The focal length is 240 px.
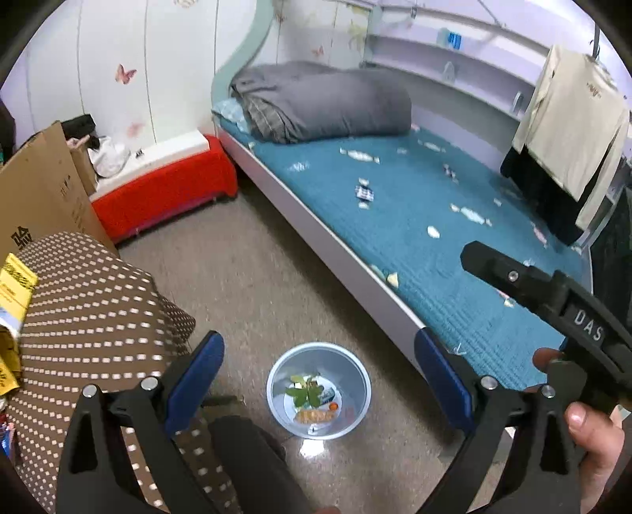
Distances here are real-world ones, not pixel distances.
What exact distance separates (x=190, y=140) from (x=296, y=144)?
0.614 metres

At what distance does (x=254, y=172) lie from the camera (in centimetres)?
93.9

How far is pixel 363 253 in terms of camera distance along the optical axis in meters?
0.578

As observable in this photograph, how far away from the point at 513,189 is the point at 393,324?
44.30 inches

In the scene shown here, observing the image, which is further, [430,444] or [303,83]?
[303,83]

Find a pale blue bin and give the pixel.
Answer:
(277, 386)

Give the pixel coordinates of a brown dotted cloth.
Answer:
(91, 316)

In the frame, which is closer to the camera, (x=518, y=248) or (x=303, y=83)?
(x=518, y=248)

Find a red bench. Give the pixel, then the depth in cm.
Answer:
[166, 194], 101.4 cm

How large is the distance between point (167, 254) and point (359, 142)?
3.512 ft

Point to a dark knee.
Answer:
(253, 455)

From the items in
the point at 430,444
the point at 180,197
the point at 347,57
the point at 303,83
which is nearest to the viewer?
the point at 430,444

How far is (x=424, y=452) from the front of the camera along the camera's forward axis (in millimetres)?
597

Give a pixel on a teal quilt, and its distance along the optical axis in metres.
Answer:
[415, 206], 0.716 metres

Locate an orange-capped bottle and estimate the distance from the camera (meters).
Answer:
[330,399], 0.699 meters

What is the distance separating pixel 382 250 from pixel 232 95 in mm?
1249

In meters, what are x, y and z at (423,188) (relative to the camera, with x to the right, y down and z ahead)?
(0.387, -0.278, 0.806)

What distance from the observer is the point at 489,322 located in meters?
0.456

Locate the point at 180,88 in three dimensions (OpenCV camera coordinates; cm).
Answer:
(-76.3, -96.7, 91.8)

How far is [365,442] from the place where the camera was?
0.630 m

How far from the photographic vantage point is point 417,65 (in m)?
1.079

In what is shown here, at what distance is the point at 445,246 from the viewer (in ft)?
1.990

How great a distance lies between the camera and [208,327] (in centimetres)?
84.0
